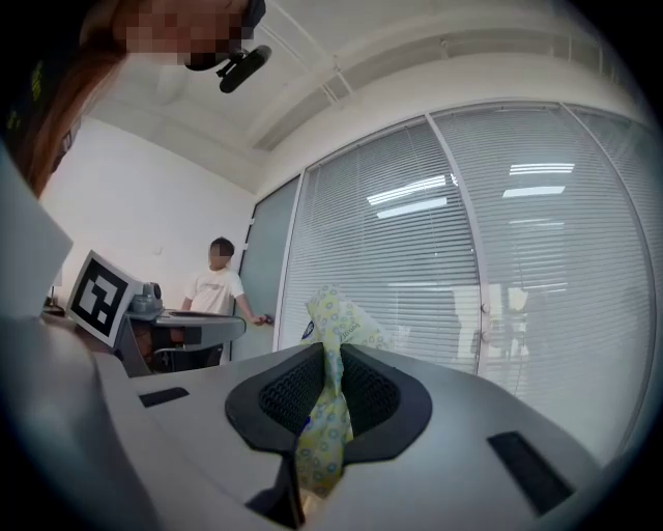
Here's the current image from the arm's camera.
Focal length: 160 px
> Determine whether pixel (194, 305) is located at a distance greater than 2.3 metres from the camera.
nope
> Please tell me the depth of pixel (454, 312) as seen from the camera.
The depth is 0.464 metres.
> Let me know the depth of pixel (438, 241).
Around 0.557 metres.
